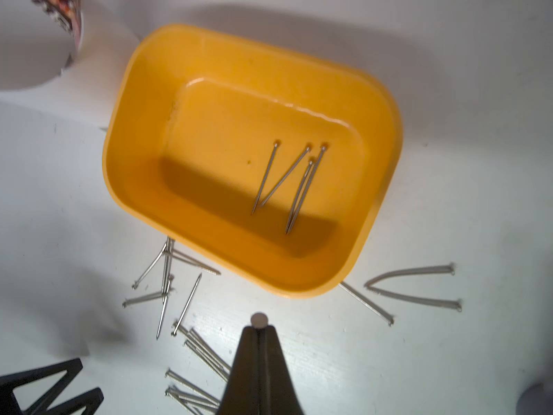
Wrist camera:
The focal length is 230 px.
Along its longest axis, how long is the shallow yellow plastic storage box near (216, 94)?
24.1cm
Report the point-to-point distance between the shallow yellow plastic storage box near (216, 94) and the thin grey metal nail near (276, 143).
8.7cm
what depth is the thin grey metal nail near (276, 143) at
24.2cm
